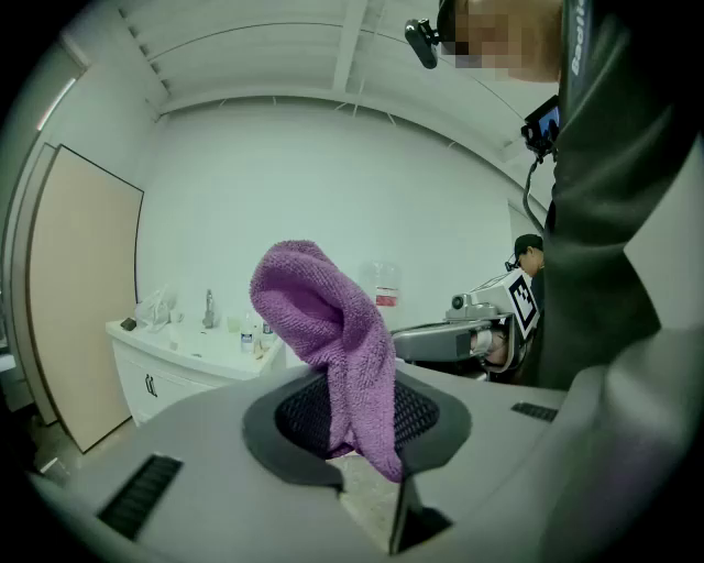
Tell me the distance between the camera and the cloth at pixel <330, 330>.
approx. 8.4 centimetres
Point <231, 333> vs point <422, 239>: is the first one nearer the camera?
yes
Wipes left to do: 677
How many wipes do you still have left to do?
677 wipes.
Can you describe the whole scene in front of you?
I'm in a white-walled room, with a purple cloth right in front of me at the gripper. Behind it there is a white sink counter with bottles on it, and a pale door stands to the left. A person in dark clothing is close by on the right, and another person in a dark cap is further back.
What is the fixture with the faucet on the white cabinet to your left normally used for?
It is normally used for washing hands or rinsing things with water.
